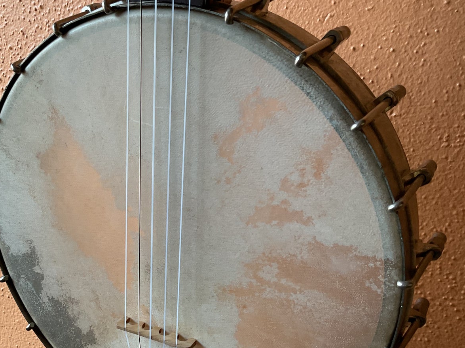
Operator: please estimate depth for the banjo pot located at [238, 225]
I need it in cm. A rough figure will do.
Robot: 50 cm.
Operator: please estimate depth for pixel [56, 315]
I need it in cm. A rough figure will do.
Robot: 60 cm.
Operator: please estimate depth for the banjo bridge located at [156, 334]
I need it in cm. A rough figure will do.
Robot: 55 cm.
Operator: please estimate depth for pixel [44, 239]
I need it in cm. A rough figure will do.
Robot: 58 cm.
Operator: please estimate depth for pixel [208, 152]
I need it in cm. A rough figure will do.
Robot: 49 cm.
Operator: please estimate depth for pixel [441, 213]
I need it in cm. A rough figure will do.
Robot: 56 cm.
